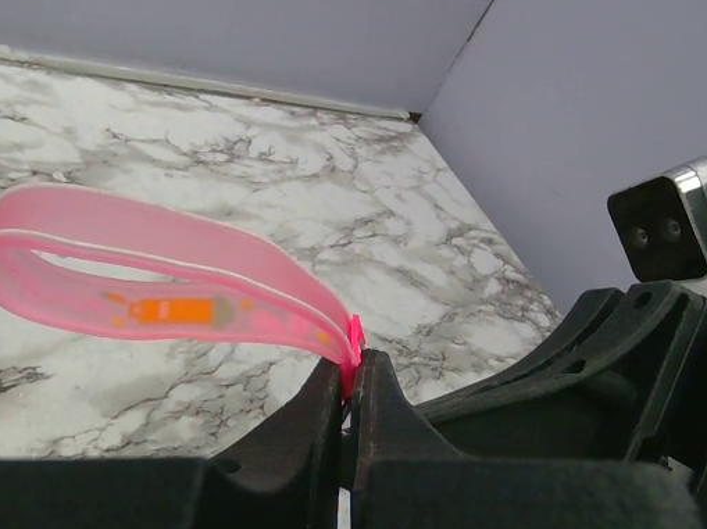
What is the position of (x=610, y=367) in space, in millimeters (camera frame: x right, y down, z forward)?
(78, 31, 159)

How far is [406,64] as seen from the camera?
2.619ft

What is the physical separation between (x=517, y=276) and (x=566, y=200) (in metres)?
0.125

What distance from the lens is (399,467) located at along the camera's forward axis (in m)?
0.033

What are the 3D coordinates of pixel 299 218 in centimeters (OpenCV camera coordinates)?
(-5.4, -4.6, 55.9)

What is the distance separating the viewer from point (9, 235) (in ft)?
0.333

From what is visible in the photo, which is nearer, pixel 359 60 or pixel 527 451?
pixel 527 451

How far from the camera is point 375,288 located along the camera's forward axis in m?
0.539

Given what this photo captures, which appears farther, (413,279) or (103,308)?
(413,279)

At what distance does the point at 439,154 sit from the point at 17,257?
0.798 m

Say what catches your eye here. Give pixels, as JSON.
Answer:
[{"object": "pink key", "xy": [140, 289]}]

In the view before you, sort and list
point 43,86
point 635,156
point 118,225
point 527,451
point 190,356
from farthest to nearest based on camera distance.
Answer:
point 635,156, point 43,86, point 190,356, point 527,451, point 118,225

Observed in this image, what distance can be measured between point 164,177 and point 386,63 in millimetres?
402

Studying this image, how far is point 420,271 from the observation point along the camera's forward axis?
1.946ft

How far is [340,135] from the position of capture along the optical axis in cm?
71.5

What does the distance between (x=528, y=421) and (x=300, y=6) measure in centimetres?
61.5

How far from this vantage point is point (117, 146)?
50.9cm

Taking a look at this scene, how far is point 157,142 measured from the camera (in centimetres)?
54.0
